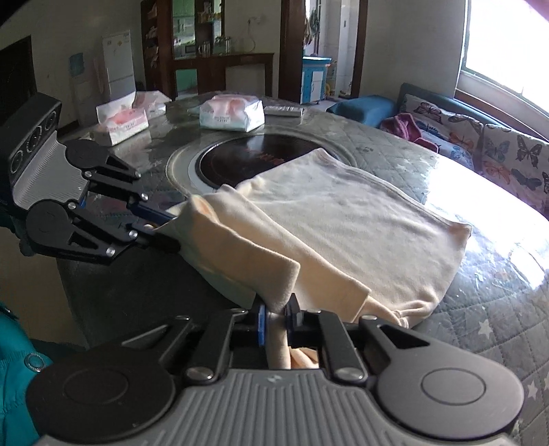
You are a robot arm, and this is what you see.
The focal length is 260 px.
For this image, determine the depth of point (450, 236). Roughly is fine. -> 27 centimeters
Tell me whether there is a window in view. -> Yes, there is a bright window at the upper right.
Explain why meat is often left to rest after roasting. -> Resting lets the juices settle back through the meat, so less runs out when it is carved.
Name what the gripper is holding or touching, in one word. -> Cloth
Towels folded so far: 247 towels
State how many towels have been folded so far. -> So far, 247 towels have been folded.
Let me know the depth of the point at (283, 110). Roughly is fine. -> 59 centimeters
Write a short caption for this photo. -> A gripper reaches over a dark table to a cream cloth in a room with a sofa by the window.
